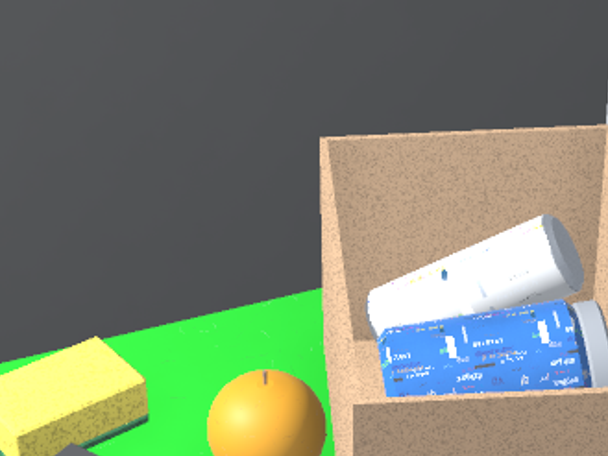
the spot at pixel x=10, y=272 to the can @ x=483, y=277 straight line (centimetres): 66
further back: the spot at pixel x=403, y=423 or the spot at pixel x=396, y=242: spot at pixel x=396, y=242
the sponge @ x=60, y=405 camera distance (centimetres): 115
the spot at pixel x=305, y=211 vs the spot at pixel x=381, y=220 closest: spot at pixel x=381, y=220
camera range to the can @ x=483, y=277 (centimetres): 108
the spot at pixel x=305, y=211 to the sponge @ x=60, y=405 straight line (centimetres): 60
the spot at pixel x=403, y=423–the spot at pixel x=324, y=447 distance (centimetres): 24
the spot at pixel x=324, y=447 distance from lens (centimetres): 116
